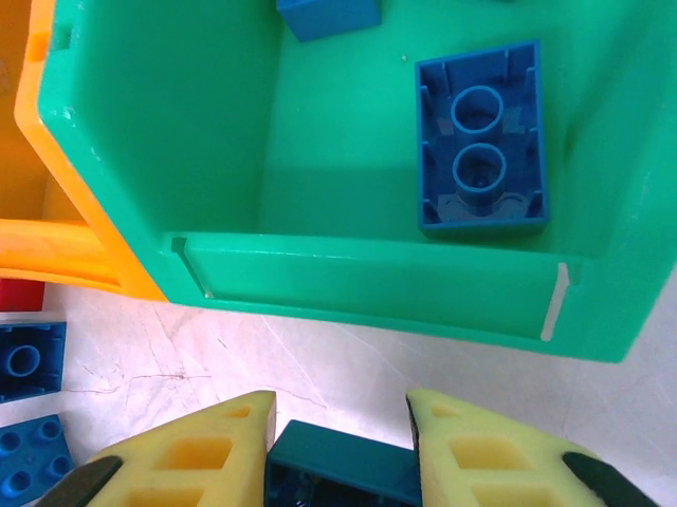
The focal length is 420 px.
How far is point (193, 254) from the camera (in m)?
0.109
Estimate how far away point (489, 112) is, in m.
0.113
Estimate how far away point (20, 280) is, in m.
0.189
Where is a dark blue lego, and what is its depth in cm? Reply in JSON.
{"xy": [478, 99], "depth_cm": 11.1}
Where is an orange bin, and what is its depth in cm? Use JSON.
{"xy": [59, 238], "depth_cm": 13.0}
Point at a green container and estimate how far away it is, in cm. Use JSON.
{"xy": [245, 152], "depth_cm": 14.2}
